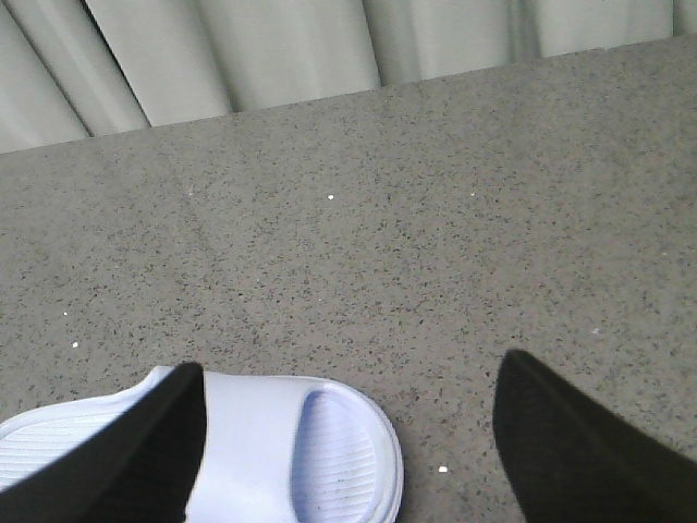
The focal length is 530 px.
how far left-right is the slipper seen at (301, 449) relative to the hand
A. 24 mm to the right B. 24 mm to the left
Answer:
B
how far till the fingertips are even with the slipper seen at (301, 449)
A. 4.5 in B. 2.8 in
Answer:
A
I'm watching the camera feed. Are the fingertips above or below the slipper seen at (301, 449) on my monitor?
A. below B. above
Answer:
B
